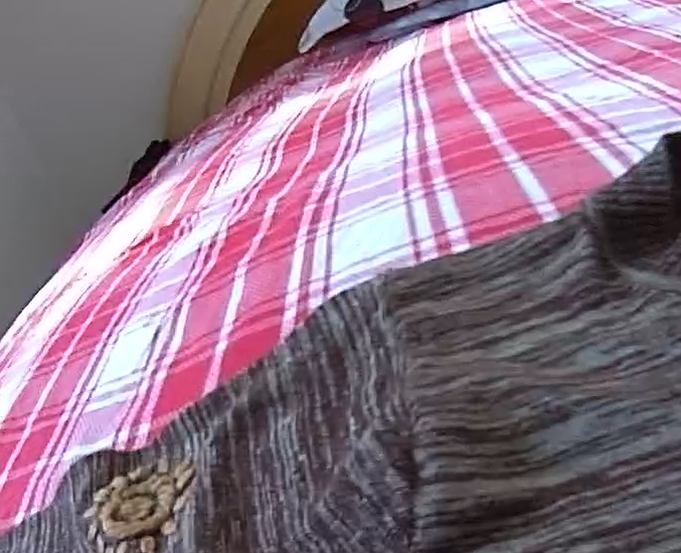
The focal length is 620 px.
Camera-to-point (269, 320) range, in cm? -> 29.8
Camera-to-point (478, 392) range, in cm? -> 16.4
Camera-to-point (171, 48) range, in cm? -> 167.4
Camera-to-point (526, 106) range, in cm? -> 42.9
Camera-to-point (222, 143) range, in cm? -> 93.1
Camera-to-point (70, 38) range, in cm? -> 168.2
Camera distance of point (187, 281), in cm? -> 42.4
